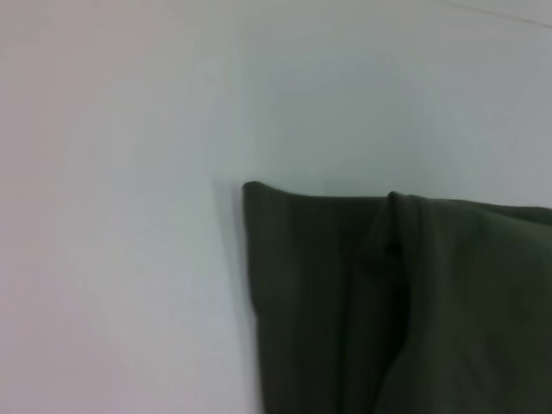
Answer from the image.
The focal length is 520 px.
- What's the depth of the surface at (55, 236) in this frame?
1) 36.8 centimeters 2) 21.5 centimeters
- 2
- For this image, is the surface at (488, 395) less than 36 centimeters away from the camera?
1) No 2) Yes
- 2
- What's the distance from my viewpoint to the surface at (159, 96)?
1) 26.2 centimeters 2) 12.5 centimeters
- 1
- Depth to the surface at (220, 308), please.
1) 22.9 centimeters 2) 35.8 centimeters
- 1
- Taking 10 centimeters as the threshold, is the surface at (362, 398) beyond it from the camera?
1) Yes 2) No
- 1
